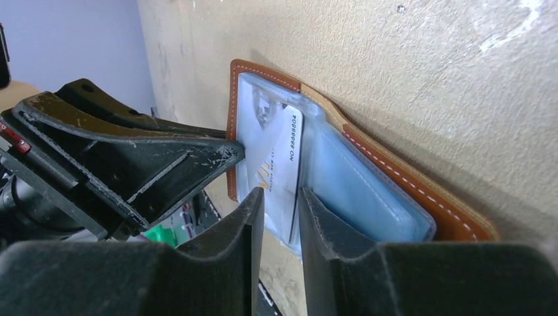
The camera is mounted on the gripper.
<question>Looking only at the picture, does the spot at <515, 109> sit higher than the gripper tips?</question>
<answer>yes</answer>
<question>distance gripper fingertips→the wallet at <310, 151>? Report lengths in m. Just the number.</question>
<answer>0.032</answer>
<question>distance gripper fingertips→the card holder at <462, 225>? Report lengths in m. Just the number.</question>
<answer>0.088</answer>
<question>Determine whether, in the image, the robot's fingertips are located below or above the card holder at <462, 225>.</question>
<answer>above</answer>
